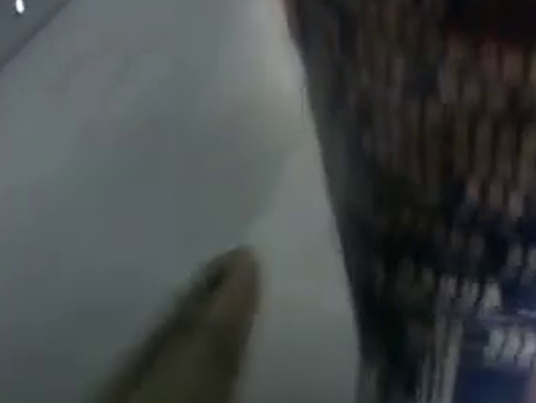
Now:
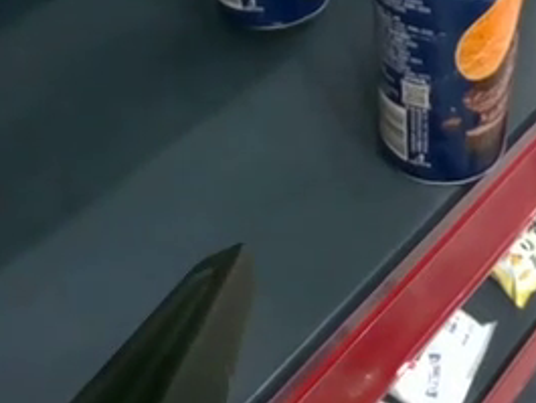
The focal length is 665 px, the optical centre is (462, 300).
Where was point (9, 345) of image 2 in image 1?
out of view
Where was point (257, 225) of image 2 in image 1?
out of view
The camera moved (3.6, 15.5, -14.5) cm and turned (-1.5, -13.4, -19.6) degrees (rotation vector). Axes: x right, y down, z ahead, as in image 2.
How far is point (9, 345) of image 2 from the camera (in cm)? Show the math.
In image 1: out of view, so can't triangulate
Depth by eye ~ 28.5 cm
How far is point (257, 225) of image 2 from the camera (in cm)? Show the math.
In image 1: out of view, so can't triangulate
Depth by eye ~ 32.2 cm
